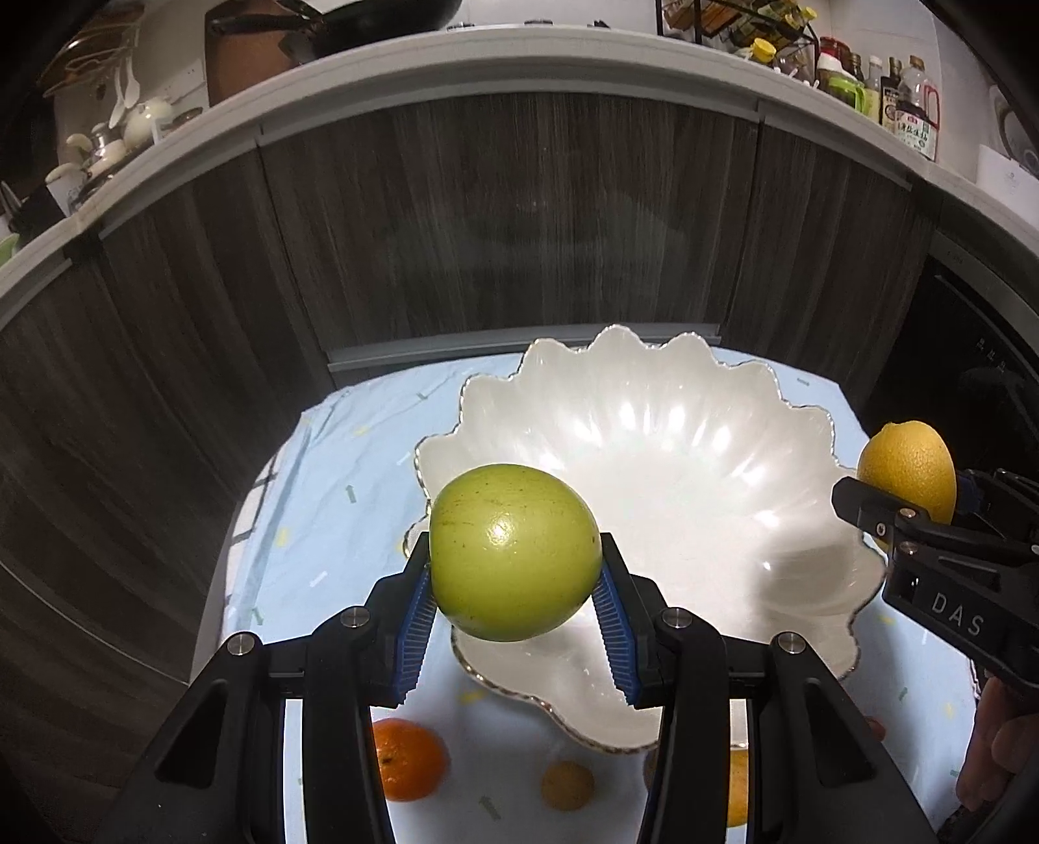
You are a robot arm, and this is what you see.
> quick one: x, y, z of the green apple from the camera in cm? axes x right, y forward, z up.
[0.0, 8.5, -2.2]
